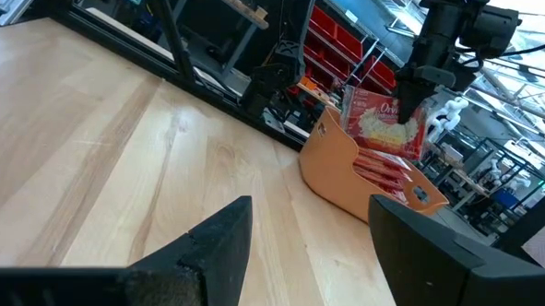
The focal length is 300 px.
With 50 cm more along my pointing direction, would I still be short of the orange basket near (329, 150)? Answer: nope
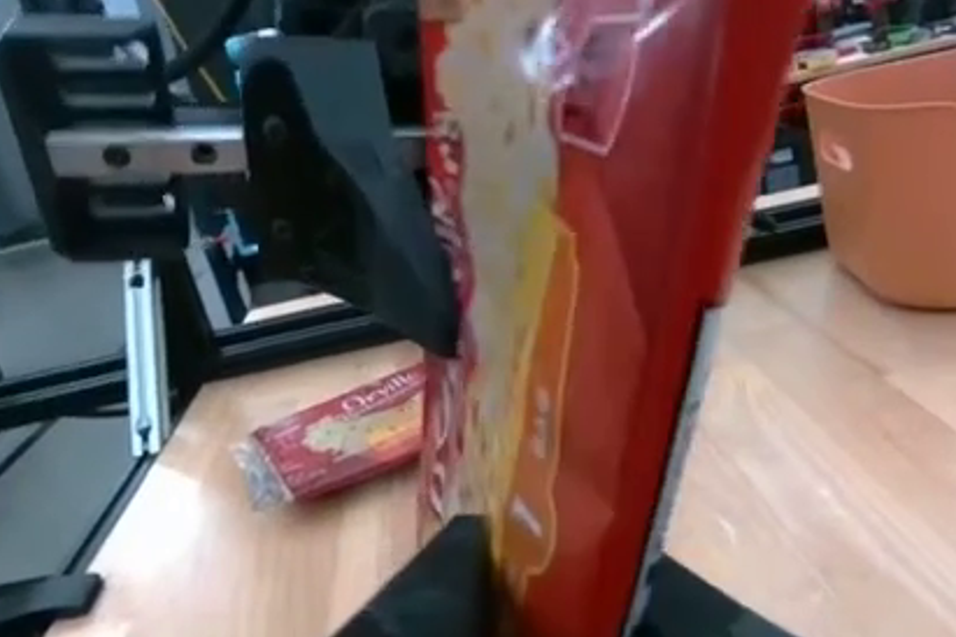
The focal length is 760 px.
With 40 cm more along my pointing direction, would I still be short of the red popcorn bag near (347, 440)? Answer: nope
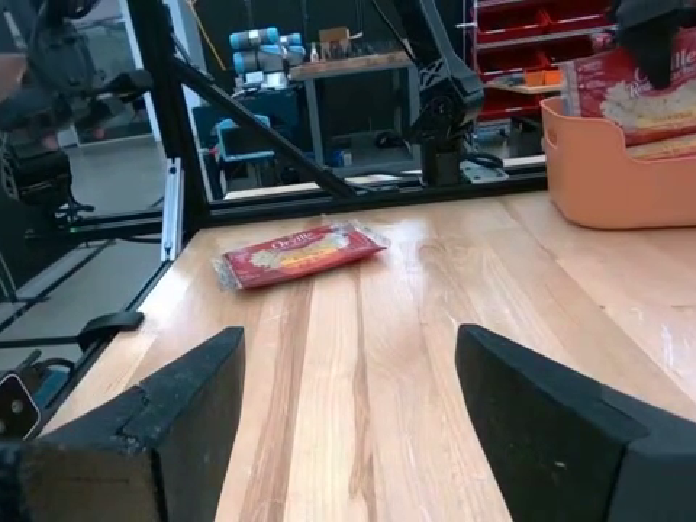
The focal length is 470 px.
With 80 cm more along my pointing direction, would I still be short of the red popcorn bag near (299, 254)? Answer: nope
